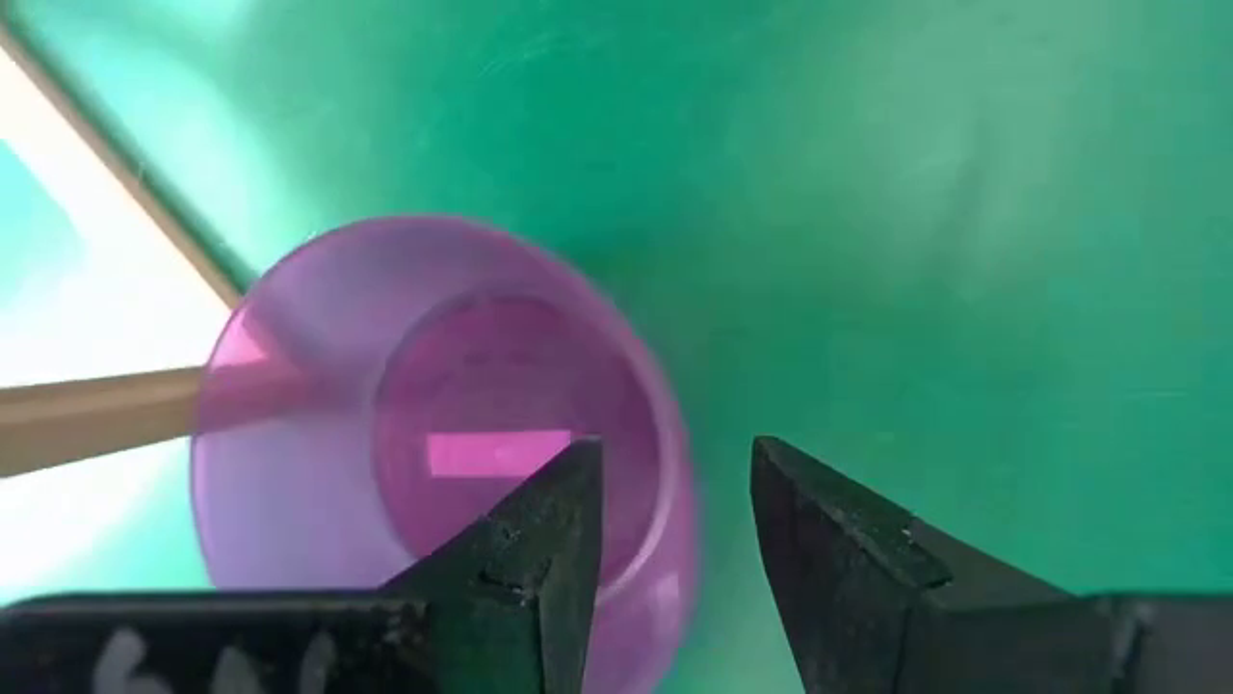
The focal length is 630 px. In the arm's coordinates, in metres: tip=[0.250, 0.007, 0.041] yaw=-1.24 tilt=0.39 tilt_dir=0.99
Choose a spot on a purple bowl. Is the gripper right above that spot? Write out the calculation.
Purple bowl: at (434, 415)
Where the gripper would land: (715, 417)
Error right in the picture: about -0.077 m
Error up in the picture: about 0.000 m
Picture right, in the arm's axes = (cos(yaw), sin(yaw)) = (cos(-1.24), sin(-1.24)) = (0.325, -0.946)
Picture up, in the arm's axes = (-sin(yaw), cos(yaw)) = (0.946, 0.325)
Move = error right * picture right + error up * picture up = -0.077 * (0.325, -0.946) + 0.000 * (0.946, 0.325) = (-0.025, 0.073) m
Target = tip + move = (0.250, 0.007) + (-0.025, 0.073) = (0.225, 0.080) m
Length of the move = sqrt((-0.025)^2 + 0.073^2) = 0.077 m
Lined up (within 0.02 m)? 0.077 >= 0.02, so no
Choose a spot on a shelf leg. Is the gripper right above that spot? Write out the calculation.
Shelf leg: at (97, 421)
Where the gripper would land: (715, 417)
Error right in the picture: about -0.136 m
Error up in the picture: about 0.003 m
Picture right, in the arm's axes = (cos(yaw), sin(yaw)) = (cos(-1.24), sin(-1.24)) = (0.325, -0.946)
Picture up, in the arm's axes = (-sin(yaw), cos(yaw)) = (0.946, 0.325)
Move = error right * picture right + error up * picture up = -0.136 * (0.325, -0.946) + 0.003 * (0.946, 0.325) = (-0.041, 0.130) m
Target = tip + move = (0.250, 0.007) + (-0.041, 0.130) = (0.209, 0.137) m
Length of the move = sqrt((-0.041)^2 + 0.130^2) = 0.136 m
Lined up (within 0.02 m)? 0.136 >= 0.02, so no
